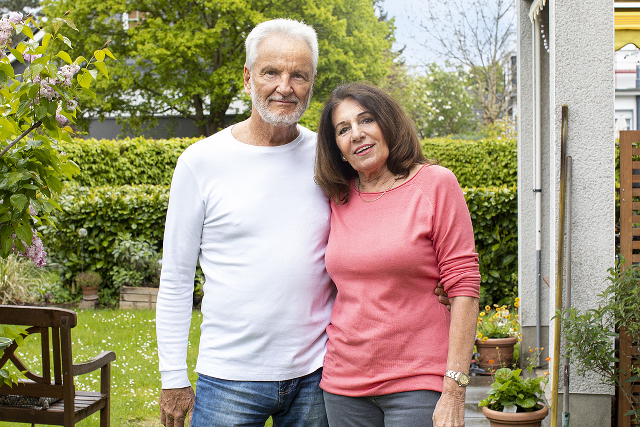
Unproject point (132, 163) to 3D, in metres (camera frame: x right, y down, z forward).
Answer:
(-3.42, -0.91, 10.48)

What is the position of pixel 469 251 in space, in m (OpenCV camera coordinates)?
(0.47, 0.12, 1.81)

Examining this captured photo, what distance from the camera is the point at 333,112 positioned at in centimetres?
208

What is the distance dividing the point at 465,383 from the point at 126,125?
18.0 metres

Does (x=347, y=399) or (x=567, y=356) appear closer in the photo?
(x=347, y=399)

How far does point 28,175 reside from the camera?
2.23 metres

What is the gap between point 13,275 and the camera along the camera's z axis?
284 inches

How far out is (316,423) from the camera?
80.8 inches

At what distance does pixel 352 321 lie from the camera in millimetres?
1898

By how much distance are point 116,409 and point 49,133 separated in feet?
8.71

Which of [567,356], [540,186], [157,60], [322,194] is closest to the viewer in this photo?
[322,194]

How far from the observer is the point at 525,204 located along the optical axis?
5.08 metres

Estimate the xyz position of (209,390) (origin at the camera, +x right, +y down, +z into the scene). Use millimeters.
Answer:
(-387, 618, 2006)

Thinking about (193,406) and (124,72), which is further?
(124,72)

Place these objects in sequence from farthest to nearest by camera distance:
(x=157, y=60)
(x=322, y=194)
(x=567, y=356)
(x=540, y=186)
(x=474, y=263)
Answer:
(x=157, y=60) > (x=540, y=186) > (x=567, y=356) > (x=322, y=194) > (x=474, y=263)

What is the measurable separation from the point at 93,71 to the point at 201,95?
1542 centimetres

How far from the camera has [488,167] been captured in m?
10.0

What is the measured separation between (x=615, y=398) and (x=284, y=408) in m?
2.17

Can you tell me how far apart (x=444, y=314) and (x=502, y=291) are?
227 inches

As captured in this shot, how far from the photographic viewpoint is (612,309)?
9.64 ft

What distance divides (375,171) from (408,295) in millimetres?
469

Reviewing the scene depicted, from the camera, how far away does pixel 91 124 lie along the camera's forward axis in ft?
70.8

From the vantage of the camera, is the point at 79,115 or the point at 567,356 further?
the point at 79,115
